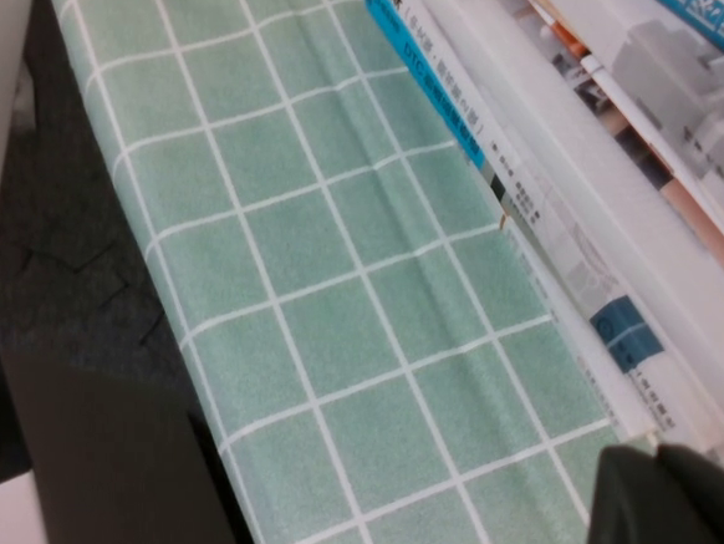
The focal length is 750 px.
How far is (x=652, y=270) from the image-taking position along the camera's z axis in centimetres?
20.9

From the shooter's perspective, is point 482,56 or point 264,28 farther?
point 264,28

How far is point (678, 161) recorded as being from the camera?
0.205 metres

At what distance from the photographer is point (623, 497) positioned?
0.318 ft

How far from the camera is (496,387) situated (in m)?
0.274

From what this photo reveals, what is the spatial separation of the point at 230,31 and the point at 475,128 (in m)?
0.135

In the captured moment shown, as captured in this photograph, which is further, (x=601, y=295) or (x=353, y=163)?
(x=353, y=163)

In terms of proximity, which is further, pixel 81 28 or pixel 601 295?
pixel 81 28

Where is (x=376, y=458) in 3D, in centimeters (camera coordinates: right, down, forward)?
(0.5, 6.6, 26.3)

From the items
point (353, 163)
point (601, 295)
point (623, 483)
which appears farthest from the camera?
point (353, 163)

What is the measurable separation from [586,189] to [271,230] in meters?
0.127

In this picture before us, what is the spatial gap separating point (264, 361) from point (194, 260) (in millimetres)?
50

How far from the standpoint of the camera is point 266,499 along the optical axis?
25.7cm

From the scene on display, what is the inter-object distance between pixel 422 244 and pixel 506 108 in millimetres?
71

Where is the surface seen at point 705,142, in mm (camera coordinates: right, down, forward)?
(88, -33, 197)

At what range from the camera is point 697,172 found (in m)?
0.201

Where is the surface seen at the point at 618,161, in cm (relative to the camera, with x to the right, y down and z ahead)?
(7.3, -3.1, 21.7)

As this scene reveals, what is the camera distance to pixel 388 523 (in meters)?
0.255

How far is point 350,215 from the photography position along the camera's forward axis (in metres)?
0.302

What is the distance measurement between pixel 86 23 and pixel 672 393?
0.929 feet

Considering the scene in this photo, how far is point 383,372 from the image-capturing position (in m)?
0.276

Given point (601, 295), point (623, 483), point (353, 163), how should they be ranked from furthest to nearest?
1. point (353, 163)
2. point (601, 295)
3. point (623, 483)

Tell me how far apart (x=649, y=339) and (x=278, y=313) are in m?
0.133
